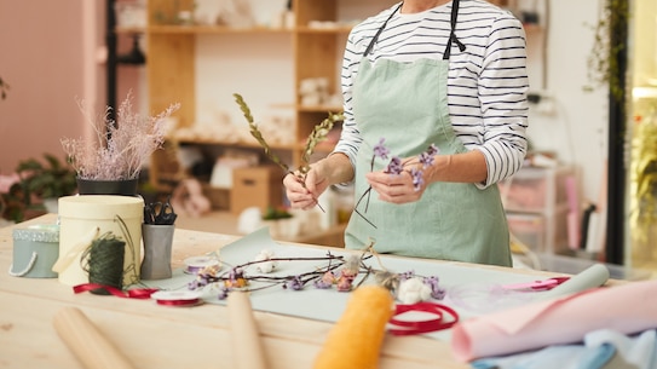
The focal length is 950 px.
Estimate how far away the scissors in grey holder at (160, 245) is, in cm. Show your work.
Edges: (160, 202), (154, 280)
Real size parallel to the image plane ≈ 15.3 cm
Apparent size = √((160 − 154)² + (280 − 202)²) = 78 px
Depth = focal length × real size / apparent size = 950 × 15.3 / 78 = 186.3 cm
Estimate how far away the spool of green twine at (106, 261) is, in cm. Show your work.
Edges: (106, 233), (106, 286)
Real size parallel to the image plane ≈ 9.7 cm
Apparent size = 286 − 233 = 53 px
Depth = focal length × real size / apparent size = 950 × 9.7 / 53 = 173.9 cm
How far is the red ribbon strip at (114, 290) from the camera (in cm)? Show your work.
Edges: (72, 287), (152, 294)
Real size parallel to the image plane ≈ 14.6 cm
Apparent size = √((152 − 72)² + (294 − 287)²) = 80 px
Depth = focal length × real size / apparent size = 950 × 14.6 / 80 = 173.4 cm
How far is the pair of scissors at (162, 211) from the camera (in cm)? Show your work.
Edges: (143, 214), (177, 214)
Real size parallel to the image plane ≈ 6.7 cm
Apparent size = 177 − 143 = 34 px
Depth = focal length × real size / apparent size = 950 × 6.7 / 34 = 187.2 cm
